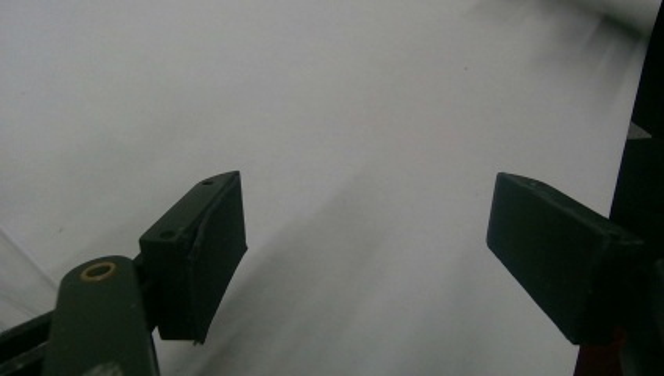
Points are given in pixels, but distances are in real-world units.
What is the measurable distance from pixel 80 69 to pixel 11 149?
47 millimetres

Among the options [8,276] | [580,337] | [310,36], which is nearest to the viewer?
[580,337]

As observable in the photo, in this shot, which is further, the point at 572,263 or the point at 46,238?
the point at 46,238

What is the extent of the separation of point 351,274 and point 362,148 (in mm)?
64

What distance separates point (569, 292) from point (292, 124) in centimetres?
12.9

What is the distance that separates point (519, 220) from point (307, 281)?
0.078m

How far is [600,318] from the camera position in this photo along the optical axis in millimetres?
70

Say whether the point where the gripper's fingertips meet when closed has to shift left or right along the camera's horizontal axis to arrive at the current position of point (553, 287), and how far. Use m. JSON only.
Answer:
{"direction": "right", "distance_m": 0.042}

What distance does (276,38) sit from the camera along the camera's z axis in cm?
19.4

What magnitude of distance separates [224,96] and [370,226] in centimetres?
9.4

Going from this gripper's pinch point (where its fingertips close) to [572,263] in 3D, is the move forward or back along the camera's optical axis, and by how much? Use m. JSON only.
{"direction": "back", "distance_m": 0.040}

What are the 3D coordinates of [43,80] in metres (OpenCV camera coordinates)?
(-0.126, -0.047, 0.146)

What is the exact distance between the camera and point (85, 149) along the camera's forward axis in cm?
13.6

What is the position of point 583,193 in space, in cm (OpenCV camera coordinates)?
(14.2, 0.3, 19.1)

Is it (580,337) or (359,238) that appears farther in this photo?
(359,238)

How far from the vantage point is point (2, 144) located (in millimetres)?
129

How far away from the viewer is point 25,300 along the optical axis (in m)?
0.108

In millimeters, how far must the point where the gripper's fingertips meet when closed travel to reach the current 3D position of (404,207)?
51

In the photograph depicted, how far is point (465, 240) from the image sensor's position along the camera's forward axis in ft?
0.518

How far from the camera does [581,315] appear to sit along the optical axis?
0.233 feet

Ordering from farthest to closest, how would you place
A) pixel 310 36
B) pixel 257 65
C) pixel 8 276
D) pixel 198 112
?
pixel 310 36 → pixel 257 65 → pixel 198 112 → pixel 8 276

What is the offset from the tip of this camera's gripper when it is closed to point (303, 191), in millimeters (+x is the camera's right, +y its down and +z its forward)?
(-22, -6, 36)

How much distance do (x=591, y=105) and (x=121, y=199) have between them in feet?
0.955

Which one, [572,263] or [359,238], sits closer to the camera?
[572,263]

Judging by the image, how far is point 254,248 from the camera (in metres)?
0.133

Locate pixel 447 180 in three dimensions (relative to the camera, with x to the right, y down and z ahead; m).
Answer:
(0.058, -0.004, 0.173)

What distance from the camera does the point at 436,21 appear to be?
24.4 centimetres
